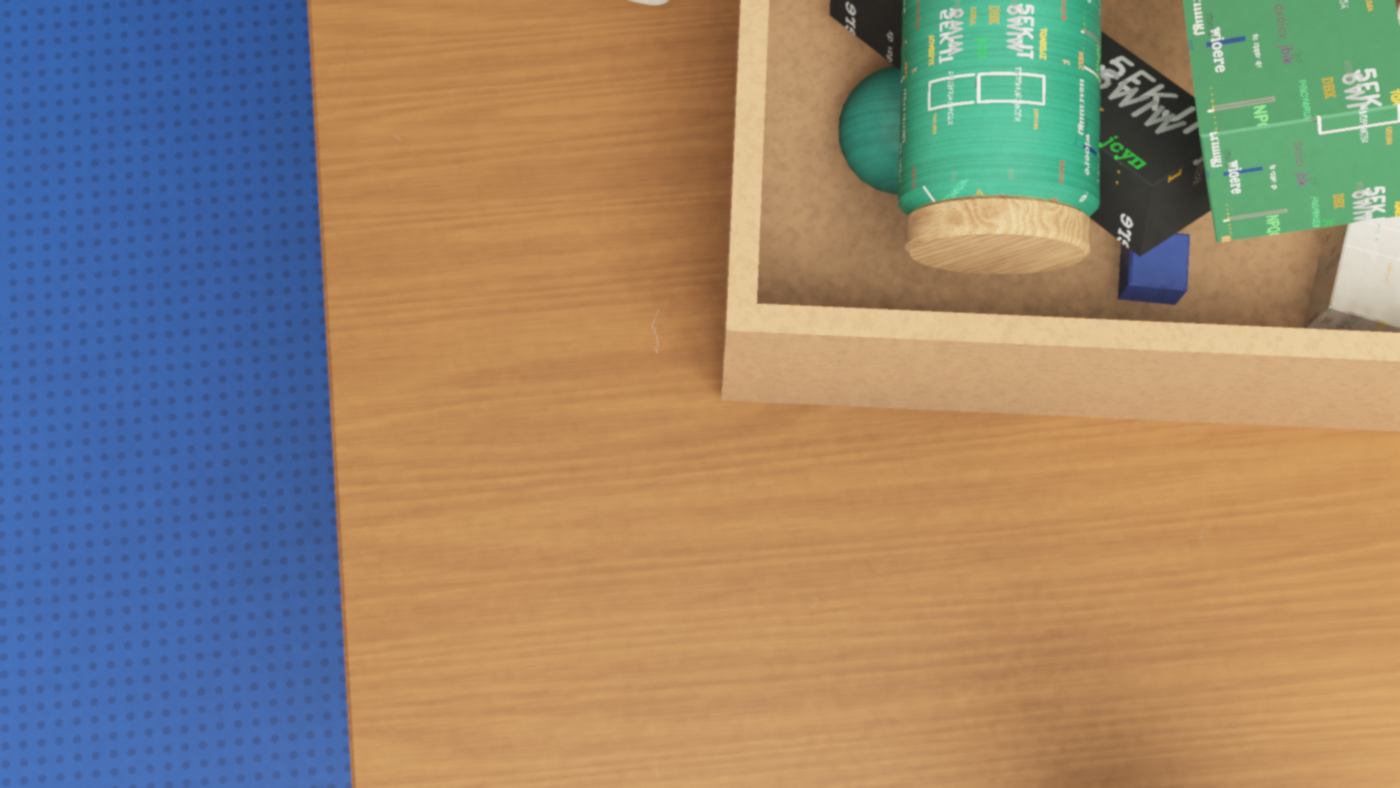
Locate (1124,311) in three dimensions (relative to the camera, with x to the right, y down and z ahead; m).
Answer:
(0.189, -0.037, 0.939)

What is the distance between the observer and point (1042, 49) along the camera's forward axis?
31.47 inches

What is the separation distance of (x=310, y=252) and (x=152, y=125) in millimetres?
164

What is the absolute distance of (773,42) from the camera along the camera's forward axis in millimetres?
967

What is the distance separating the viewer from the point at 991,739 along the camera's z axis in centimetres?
89.9

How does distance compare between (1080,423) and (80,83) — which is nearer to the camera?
(1080,423)

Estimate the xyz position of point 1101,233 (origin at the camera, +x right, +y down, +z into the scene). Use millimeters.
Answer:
(180, -72, 947)

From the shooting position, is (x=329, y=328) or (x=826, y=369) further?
(x=329, y=328)

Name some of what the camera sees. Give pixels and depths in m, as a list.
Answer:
- jar (999, 133): 0.793 m

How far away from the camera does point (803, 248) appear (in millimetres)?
945

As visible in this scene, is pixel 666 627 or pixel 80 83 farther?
pixel 80 83

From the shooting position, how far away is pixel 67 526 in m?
1.573

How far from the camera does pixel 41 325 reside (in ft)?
5.277

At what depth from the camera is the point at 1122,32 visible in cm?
96.9

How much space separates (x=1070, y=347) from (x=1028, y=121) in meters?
0.090

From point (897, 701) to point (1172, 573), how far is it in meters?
0.133

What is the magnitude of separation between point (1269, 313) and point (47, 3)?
43.10 inches

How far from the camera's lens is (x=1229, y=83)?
0.751 metres
